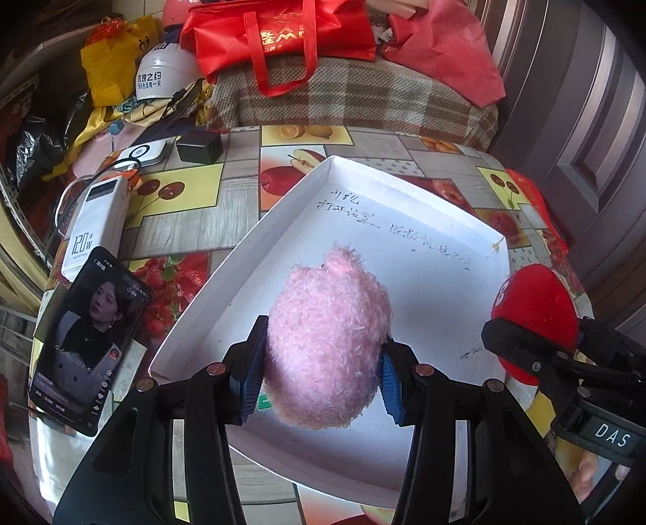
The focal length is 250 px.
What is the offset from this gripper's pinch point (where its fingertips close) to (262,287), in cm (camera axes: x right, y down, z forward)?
(-5.2, -1.3, 9.1)

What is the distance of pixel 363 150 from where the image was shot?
385mm

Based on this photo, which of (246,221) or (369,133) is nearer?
(246,221)

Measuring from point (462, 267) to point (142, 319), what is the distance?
348 millimetres

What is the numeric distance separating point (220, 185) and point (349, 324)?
286 mm

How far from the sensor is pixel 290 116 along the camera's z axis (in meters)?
0.496

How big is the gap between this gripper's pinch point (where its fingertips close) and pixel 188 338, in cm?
10.9

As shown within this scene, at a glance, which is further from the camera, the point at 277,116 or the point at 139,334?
the point at 277,116

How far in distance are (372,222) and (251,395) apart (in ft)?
0.800

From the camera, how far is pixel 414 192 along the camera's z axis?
27.5cm

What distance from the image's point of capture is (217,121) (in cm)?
46.0

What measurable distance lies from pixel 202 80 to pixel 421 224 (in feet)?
2.092

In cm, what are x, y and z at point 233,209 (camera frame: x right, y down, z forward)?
(-10.1, -6.4, 27.7)

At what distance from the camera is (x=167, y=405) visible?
6.1cm

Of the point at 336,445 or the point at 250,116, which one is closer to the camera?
the point at 336,445

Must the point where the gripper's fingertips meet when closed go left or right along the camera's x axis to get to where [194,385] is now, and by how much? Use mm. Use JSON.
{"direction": "left", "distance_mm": 40}

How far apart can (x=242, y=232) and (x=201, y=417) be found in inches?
8.88

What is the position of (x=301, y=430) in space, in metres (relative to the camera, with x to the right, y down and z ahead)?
(-0.014, 0.125, 0.157)

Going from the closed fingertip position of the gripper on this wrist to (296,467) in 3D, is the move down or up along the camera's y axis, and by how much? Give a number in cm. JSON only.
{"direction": "down", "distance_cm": 10.5}

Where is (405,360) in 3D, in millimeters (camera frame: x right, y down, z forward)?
(32, 35, 83)

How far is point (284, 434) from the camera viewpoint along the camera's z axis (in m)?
0.154

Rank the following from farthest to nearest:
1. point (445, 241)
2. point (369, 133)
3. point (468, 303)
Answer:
point (369, 133)
point (445, 241)
point (468, 303)

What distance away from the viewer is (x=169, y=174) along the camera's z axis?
310mm

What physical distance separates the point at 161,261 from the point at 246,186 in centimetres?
14.3

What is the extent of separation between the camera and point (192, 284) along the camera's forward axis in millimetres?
218

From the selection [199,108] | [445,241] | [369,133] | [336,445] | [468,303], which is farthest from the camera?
[199,108]

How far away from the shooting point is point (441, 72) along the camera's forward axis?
15.57 inches
